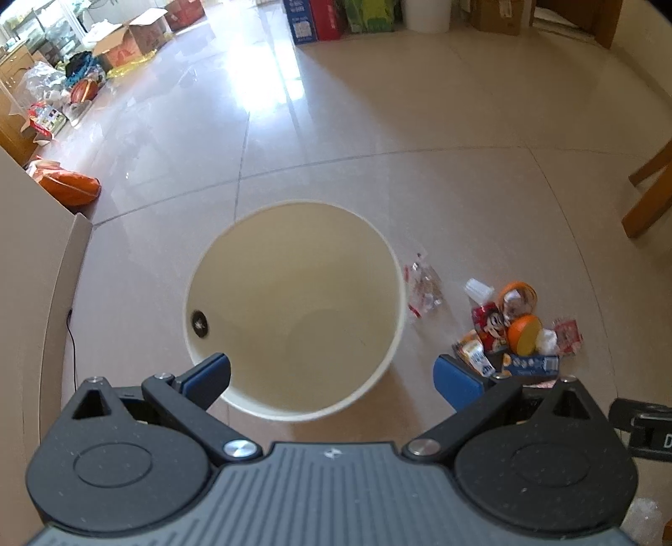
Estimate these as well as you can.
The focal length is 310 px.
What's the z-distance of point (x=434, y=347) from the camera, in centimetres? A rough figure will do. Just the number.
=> 52
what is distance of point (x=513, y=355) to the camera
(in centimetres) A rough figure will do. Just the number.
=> 44
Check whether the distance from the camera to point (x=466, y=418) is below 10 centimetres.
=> Yes.
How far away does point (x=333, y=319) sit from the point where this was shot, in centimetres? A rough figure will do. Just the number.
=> 55
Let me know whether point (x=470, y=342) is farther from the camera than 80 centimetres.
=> No.
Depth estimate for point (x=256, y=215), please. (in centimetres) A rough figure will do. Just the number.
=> 35
